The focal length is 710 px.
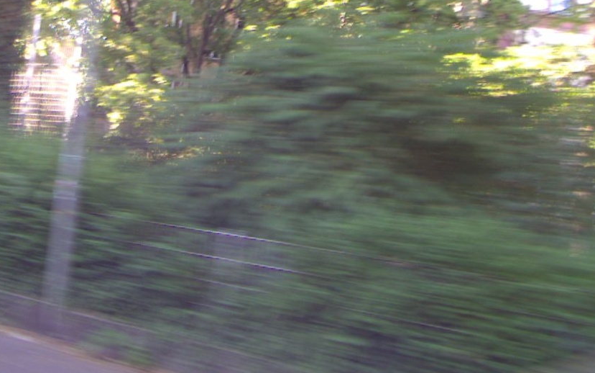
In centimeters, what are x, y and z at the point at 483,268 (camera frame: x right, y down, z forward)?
(125, 54, 528)

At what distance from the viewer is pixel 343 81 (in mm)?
6418

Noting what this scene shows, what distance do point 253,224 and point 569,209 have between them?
262cm

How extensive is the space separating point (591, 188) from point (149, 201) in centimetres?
376

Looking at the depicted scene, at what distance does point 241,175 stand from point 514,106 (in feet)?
8.37

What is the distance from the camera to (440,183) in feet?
22.4

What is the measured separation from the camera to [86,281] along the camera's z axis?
6384 mm

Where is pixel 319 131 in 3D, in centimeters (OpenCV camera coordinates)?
(18, -48, 656)

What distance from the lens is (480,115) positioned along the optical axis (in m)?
6.91

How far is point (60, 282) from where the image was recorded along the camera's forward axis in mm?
6256

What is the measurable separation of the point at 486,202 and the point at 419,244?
4.86ft

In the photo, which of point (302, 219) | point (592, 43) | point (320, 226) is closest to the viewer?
point (320, 226)

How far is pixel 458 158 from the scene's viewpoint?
6.72m

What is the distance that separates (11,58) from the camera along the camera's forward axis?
9.53 m

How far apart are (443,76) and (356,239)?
191 centimetres

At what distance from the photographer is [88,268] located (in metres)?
6.41

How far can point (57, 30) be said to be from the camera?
25.7 meters

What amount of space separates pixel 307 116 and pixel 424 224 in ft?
4.42

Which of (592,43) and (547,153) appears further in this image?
(592,43)

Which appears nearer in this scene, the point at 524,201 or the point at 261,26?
the point at 524,201

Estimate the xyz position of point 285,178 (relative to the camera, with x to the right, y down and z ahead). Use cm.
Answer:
(-12, -6, 659)

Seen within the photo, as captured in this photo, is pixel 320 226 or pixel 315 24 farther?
pixel 315 24

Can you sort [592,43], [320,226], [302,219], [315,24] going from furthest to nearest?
1. [592,43]
2. [315,24]
3. [302,219]
4. [320,226]
